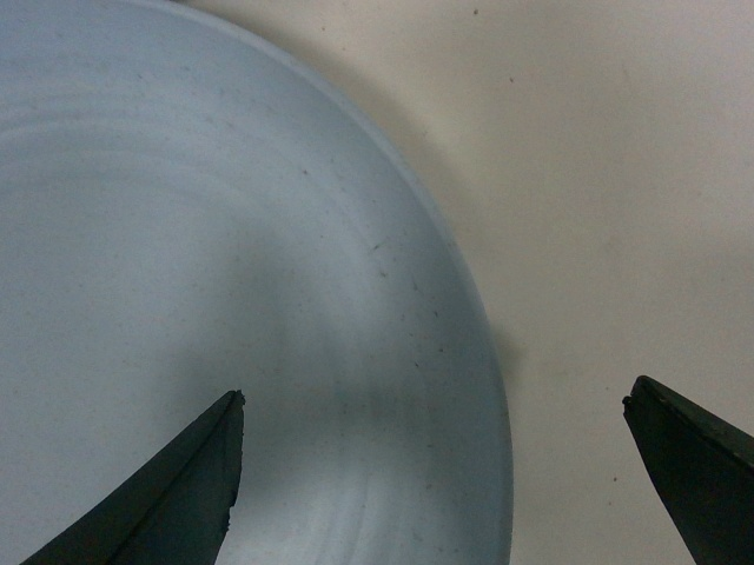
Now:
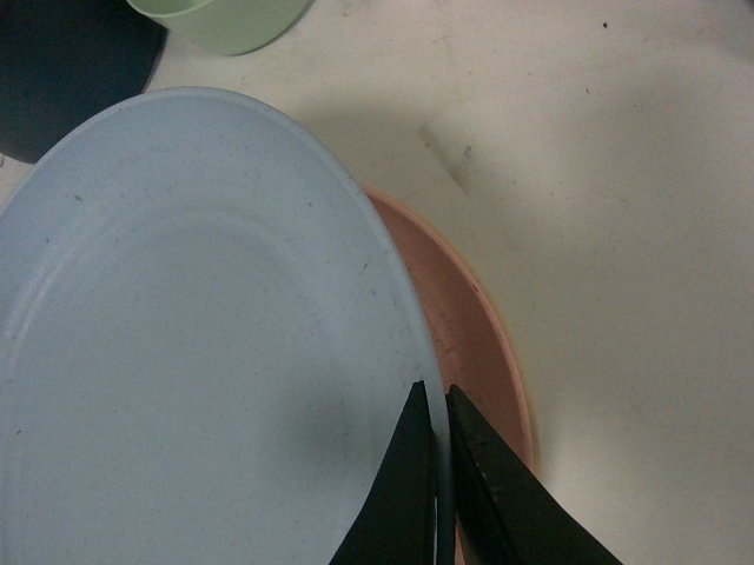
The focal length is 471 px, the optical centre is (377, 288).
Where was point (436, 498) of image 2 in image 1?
on the gripper
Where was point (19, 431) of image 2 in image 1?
out of view
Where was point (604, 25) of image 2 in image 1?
out of view
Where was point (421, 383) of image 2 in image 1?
on the gripper
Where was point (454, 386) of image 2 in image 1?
on the gripper
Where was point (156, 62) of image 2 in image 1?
out of view
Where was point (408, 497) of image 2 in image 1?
on the gripper
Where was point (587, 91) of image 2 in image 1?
out of view
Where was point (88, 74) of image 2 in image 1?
out of view
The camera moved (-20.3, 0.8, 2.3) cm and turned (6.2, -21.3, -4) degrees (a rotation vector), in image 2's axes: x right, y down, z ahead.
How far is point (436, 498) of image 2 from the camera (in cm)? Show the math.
Same point in image 1: it moves with the camera, so can't triangulate
Depth by eye ≈ 8.0 cm
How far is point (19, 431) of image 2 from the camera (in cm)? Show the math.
Same point in image 1: out of view, so can't triangulate
Depth by eye ≈ 17.5 cm
